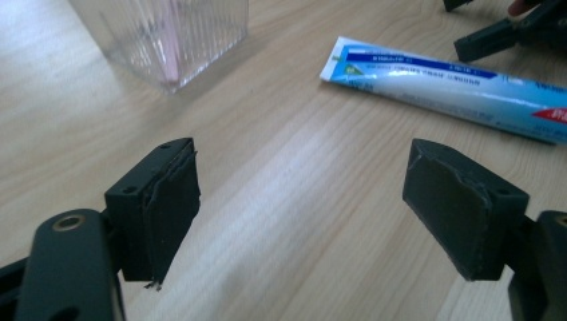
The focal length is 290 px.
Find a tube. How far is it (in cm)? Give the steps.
Location: (447, 83)
Endpoints: (442, 112), (455, 63)
Size in the image = √((455 − 442)² + (112 − 63)²) = 51 px
True size ≈ 3.7 cm
Depth = focal length × true size / size in the image = 290 × 3.7 / 51 = 21.0 cm
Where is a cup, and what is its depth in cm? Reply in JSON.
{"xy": [165, 35], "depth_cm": 18.4}
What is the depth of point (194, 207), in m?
0.095
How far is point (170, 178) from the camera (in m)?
0.078
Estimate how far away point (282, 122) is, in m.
0.214
